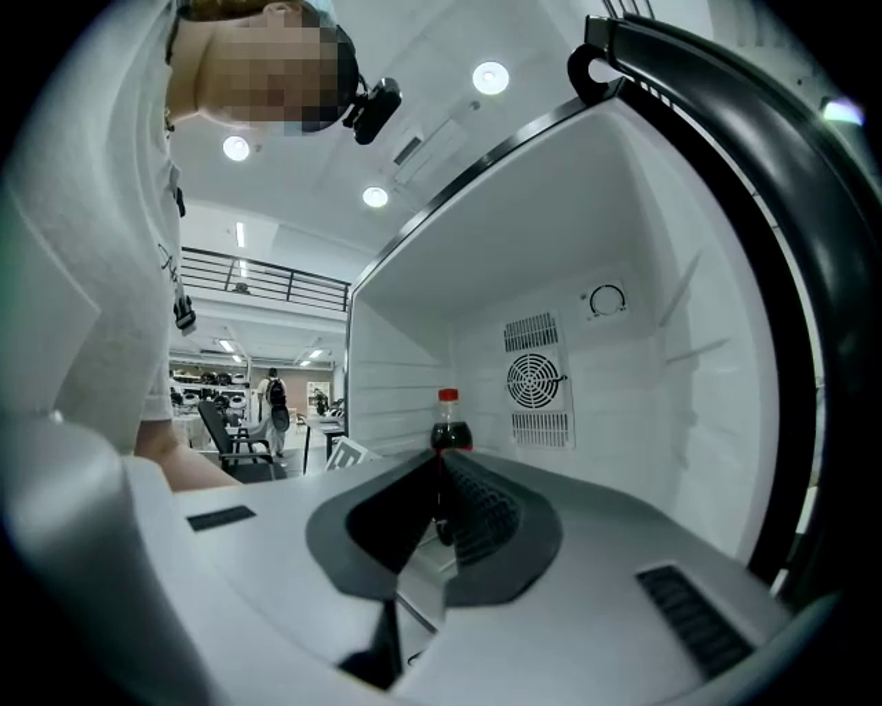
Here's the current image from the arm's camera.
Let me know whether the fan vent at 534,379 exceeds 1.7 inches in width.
yes

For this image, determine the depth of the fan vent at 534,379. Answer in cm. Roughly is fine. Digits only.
30

